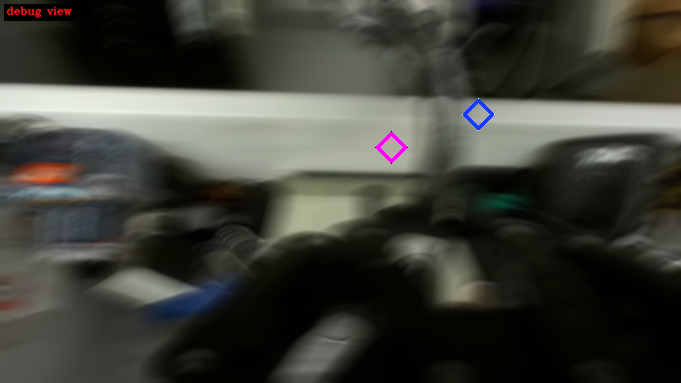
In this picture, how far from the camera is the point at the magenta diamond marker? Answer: 346 mm
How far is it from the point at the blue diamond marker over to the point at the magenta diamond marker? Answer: 79 mm
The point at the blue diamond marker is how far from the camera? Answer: 300 mm
